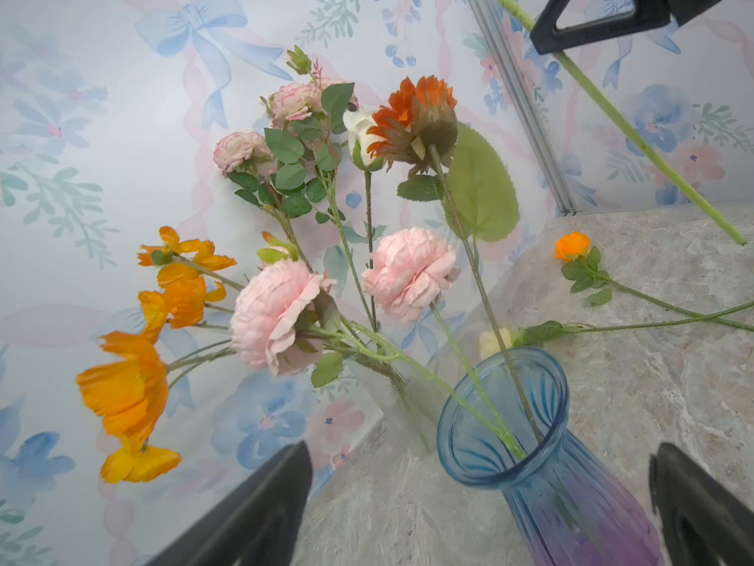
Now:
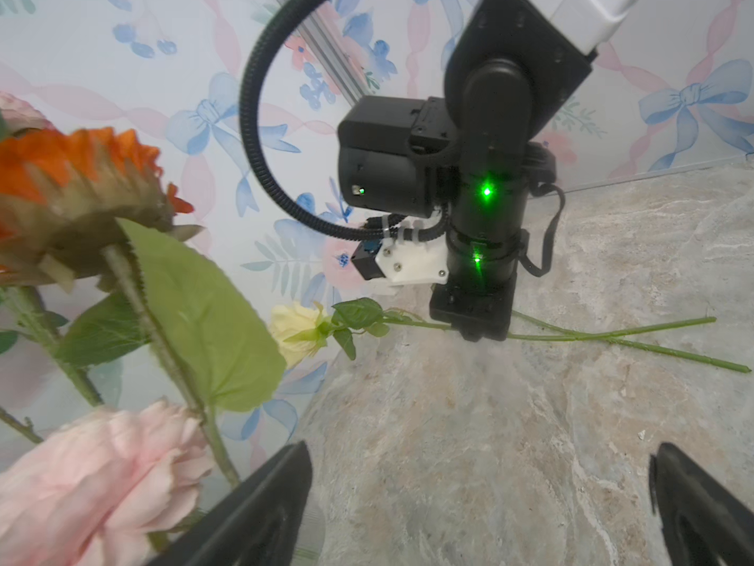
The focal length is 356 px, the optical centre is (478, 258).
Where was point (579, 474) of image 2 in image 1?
[687, 420]
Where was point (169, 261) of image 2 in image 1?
[473, 149]
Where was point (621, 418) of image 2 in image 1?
[737, 385]
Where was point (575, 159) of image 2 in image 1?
[723, 175]
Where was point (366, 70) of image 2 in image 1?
[536, 85]
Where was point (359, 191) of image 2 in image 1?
moved
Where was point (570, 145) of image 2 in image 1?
[719, 161]
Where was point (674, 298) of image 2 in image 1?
out of view
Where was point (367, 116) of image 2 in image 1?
moved
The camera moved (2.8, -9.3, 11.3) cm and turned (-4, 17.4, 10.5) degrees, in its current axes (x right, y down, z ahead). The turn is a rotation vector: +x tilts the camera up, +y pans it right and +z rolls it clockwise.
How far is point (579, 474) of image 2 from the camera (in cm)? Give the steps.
In image 1: (687, 420)
Lens distortion: small, but non-square pixels can throw off triangulation
Depth by eye ~ 34.8 cm
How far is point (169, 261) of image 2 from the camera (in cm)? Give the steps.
In image 1: (473, 149)
Lens distortion: small
Corrected for the turn = (473, 149) rotated by (4, -17.4, -10.5) degrees = (335, 127)
Parallax in x = 335 - 169 = 166 px
Pixels from centre = 335 - 478 = -143 px
Depth = (focal length * move right - pixels from centre * move ahead) / parallax = (356 * 2.8 - (-143) * 11.3) / 166 = (996.8 - (-1615.9)) / 166 = 2612.7 / 166 = 15.7 cm
